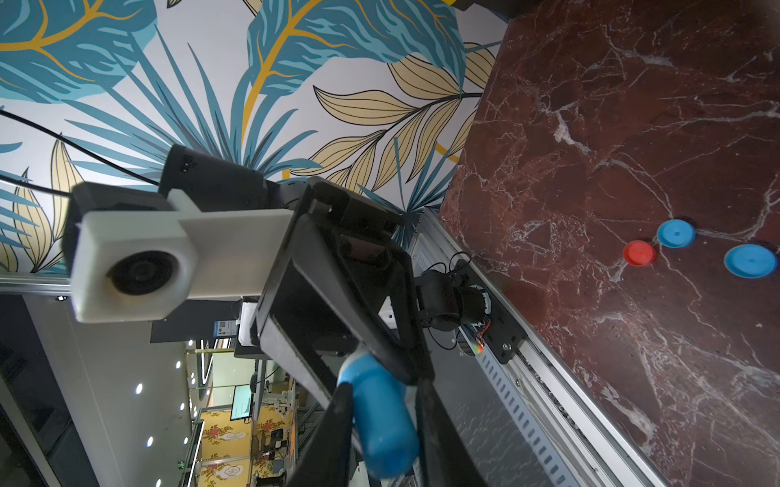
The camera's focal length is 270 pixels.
<question>Depth estimate for the red cap at pixel (638, 252), please.</question>
<answer>0.304 m</answer>
<question>Which side of the fingers is the blue cap at pixel (675, 234) on, and how far over?</question>
<answer>right: 0.295 m</answer>
<question>How far forward along the gripper's pointing direction does the blue cap at pixel (675, 234) sit relative to the gripper's fingertips?</question>
<answer>0.191 m</answer>
<question>State whether the red cap at pixel (638, 252) appears left or right of the gripper.</question>
<answer>right</answer>
